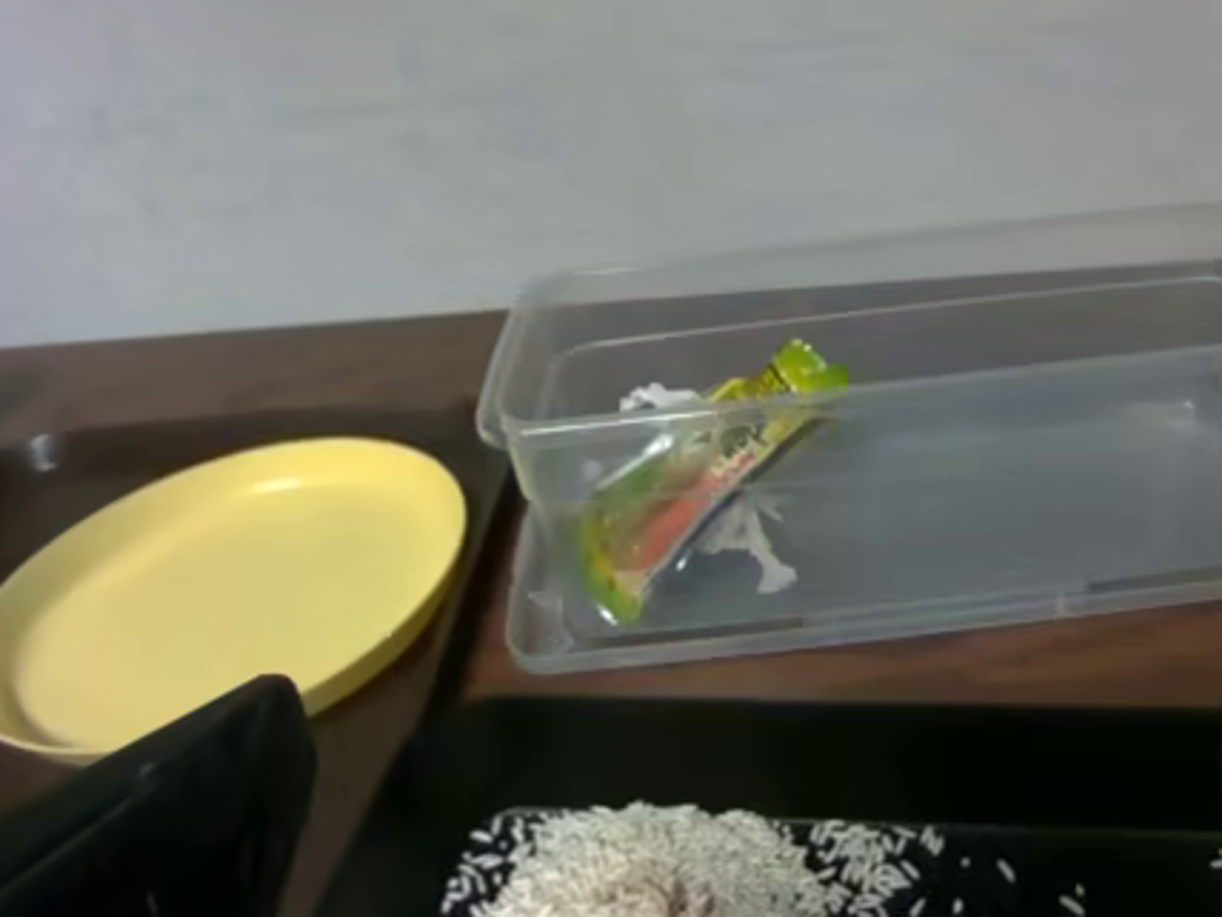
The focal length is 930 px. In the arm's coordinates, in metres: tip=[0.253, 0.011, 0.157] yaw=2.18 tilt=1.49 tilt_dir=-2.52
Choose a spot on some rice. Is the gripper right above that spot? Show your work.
Rice: at (643, 864)
Spot straight below the gripper: below the image
Gap right in the image ~ -0.048 m
Gap up in the image ~ 0.101 m
Image right, in the arm's axes = (cos(yaw), sin(yaw)) = (cos(2.18), sin(2.18)) = (-0.572, 0.820)
Image up, in the arm's axes = (-sin(yaw), cos(yaw)) = (-0.820, -0.572)
Move = gap right * image right + gap up * image up = -0.048 * (-0.572, 0.820) + 0.101 * (-0.820, -0.572) = (-0.055, -0.097) m
Target = tip + move = (0.253, 0.011) + (-0.055, -0.097) = (0.198, -0.086) m
Distance to move = sqrt((-0.055)**2 + (-0.097)**2) = 0.112 m
Lined up (within 0.02 m)? 0.112 >= 0.02, so no
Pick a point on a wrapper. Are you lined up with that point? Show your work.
Wrapper: at (698, 489)
Spot straight below the gripper: below the image
Gap right in the image ~ -0.032 m
Gap up in the image ~ 0.215 m
Image right, in the arm's axes = (cos(yaw), sin(yaw)) = (cos(2.18), sin(2.18)) = (-0.572, 0.820)
Image up, in the arm's axes = (-sin(yaw), cos(yaw)) = (-0.820, -0.572)
Move = gap right * image right + gap up * image up = -0.032 * (-0.572, 0.820) + 0.215 * (-0.820, -0.572) = (-0.158, -0.149) m
Target = tip + move = (0.253, 0.011) + (-0.158, -0.149) = (0.095, -0.138) m
Distance to move = sqrt((-0.158)**2 + (-0.149)**2) = 0.217 m
Lined up (within 0.02 m)? 0.217 >= 0.02, so no
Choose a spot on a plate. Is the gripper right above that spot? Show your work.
Plate: at (218, 578)
Spot straight below the gripper: below the image
Gap right in the image ~ -0.245 m
Gap up in the image ~ 0.242 m
Image right, in the arm's axes = (cos(yaw), sin(yaw)) = (cos(2.18), sin(2.18)) = (-0.572, 0.820)
Image up, in the arm's axes = (-sin(yaw), cos(yaw)) = (-0.820, -0.572)
Move = gap right * image right + gap up * image up = -0.245 * (-0.572, 0.820) + 0.242 * (-0.820, -0.572) = (-0.058, -0.339) m
Target = tip + move = (0.253, 0.011) + (-0.058, -0.339) = (0.195, -0.328) m
Distance to move = sqrt((-0.058)**2 + (-0.339)**2) = 0.344 m
Lined up (within 0.02 m)? 0.344 >= 0.02, so no
